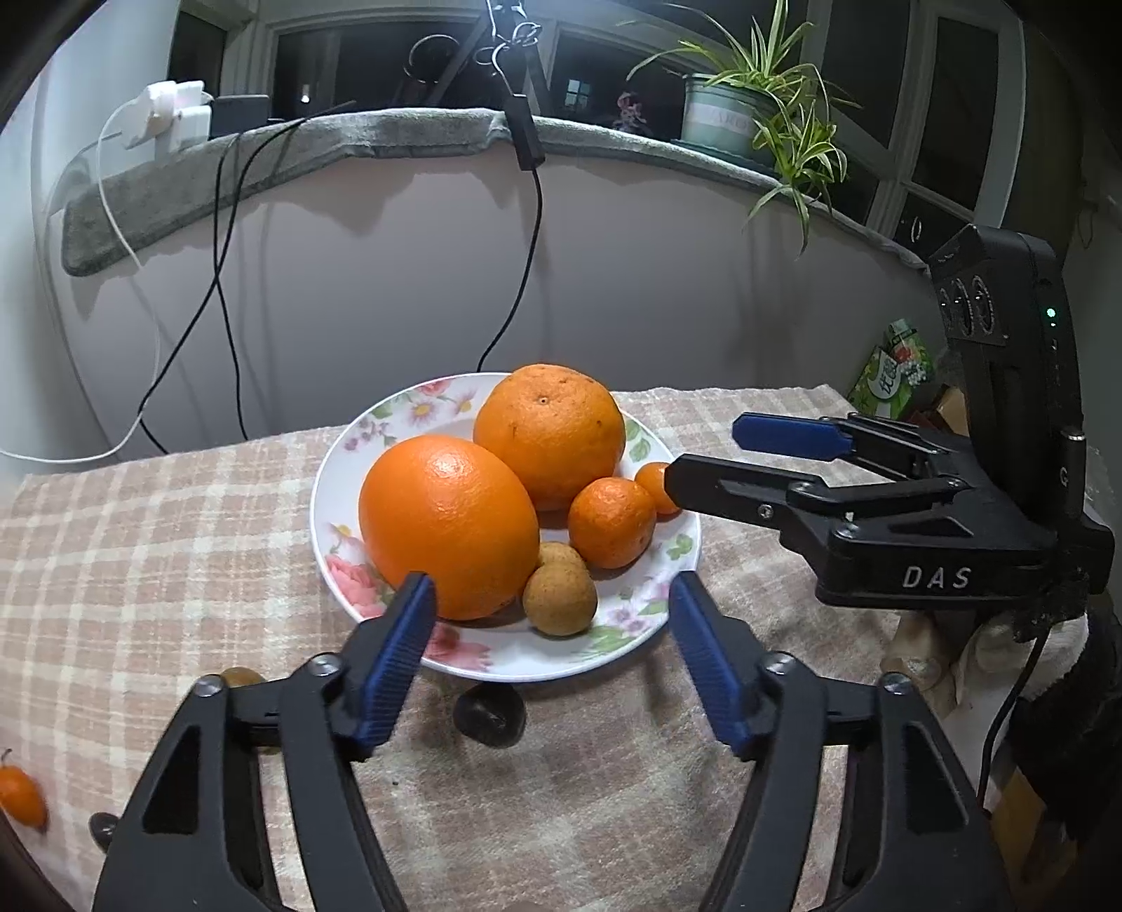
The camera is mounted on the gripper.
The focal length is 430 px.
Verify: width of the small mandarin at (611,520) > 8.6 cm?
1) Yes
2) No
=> 2)
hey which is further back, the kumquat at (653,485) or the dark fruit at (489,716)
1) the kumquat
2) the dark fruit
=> 1)
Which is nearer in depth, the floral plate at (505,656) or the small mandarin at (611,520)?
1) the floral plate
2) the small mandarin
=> 1)
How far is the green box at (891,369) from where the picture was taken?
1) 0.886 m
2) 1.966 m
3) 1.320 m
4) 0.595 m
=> 4)
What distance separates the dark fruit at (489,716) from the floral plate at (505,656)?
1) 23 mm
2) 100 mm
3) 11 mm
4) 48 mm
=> 1)
